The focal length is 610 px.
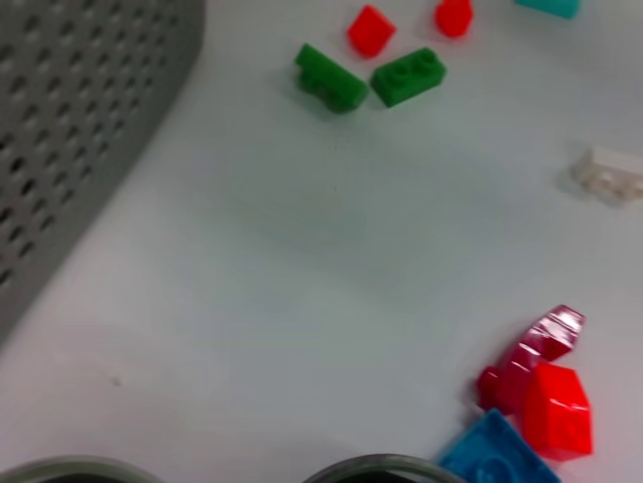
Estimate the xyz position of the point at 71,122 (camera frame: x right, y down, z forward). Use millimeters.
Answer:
(-69, -35, 175)

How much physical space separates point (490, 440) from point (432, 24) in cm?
19.8

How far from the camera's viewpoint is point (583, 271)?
25.0 centimetres

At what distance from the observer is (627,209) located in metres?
0.268

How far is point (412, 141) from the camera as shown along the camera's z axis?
26.7 centimetres

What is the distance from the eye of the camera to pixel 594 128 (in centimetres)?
28.8

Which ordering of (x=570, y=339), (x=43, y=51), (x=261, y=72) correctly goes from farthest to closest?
(x=261, y=72) > (x=570, y=339) > (x=43, y=51)

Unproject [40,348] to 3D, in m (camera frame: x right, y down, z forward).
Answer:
(-0.091, 0.034, 0.204)

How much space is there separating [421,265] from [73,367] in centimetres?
13.1

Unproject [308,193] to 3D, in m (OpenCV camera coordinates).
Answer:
(-0.002, -0.021, 0.247)

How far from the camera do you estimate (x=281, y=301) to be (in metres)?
0.225

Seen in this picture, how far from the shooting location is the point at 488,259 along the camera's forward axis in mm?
246

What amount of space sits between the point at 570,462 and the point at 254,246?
0.446ft

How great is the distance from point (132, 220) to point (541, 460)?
0.166 m

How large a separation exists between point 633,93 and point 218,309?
0.231 meters

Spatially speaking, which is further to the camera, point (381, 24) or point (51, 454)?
point (381, 24)

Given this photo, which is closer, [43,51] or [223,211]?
[43,51]

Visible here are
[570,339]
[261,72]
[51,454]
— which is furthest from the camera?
[261,72]

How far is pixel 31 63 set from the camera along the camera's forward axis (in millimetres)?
146

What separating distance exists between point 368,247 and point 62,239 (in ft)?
0.362

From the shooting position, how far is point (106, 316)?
0.212 metres

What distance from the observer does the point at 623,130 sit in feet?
0.954

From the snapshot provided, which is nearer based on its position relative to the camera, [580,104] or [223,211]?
[223,211]
